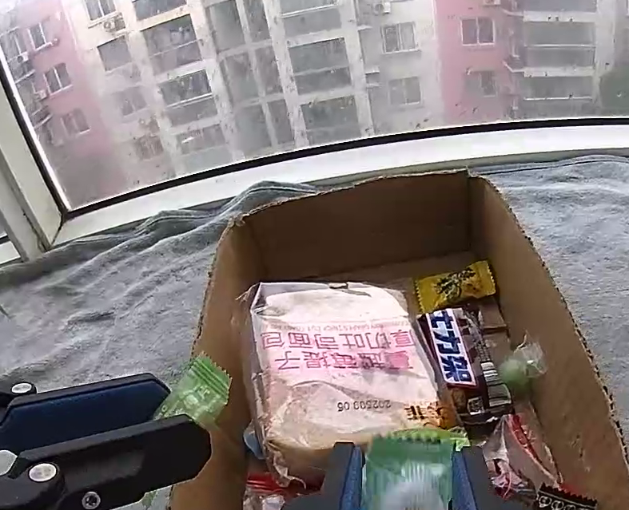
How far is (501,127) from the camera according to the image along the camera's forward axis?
436mm

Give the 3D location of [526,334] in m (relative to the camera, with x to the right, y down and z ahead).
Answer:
(0.108, 0.039, 0.233)

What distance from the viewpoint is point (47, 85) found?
0.43 meters

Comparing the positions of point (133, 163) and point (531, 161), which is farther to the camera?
point (133, 163)

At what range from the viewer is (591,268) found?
29.3cm

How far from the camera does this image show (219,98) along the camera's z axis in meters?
0.44

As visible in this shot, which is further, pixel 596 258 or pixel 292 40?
pixel 292 40

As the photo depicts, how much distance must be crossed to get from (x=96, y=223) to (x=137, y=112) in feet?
0.41

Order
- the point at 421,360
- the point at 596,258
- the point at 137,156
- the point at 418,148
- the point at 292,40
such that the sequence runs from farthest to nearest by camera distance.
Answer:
the point at 137,156 > the point at 418,148 > the point at 292,40 > the point at 596,258 > the point at 421,360

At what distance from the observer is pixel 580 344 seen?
177 millimetres

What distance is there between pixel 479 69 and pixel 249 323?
319 mm

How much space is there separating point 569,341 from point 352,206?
0.559 ft

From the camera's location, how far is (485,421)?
215 mm

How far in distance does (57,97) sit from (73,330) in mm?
238

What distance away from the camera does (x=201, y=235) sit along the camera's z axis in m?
0.43

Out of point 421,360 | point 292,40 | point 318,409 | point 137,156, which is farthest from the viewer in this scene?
point 137,156

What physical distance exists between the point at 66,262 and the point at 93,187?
85mm

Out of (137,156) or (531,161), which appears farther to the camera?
(137,156)

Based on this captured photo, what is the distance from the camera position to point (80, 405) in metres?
0.13

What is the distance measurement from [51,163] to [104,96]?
103mm

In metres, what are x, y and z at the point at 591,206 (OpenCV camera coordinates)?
(0.217, -0.046, 0.348)

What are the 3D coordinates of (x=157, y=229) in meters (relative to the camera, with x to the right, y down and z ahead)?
(-0.150, -0.028, 0.454)

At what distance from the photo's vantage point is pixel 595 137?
40.8cm
